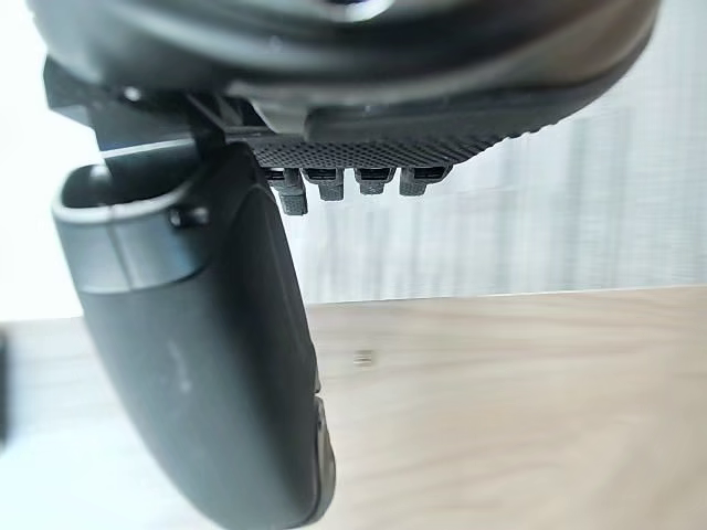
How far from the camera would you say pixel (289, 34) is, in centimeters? 4.1 cm
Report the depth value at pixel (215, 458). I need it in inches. 2.4 in
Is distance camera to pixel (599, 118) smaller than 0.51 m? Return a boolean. False
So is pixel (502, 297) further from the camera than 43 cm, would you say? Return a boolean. False
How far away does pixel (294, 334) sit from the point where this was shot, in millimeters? 68 mm
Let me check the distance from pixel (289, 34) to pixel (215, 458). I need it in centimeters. 6.9 cm
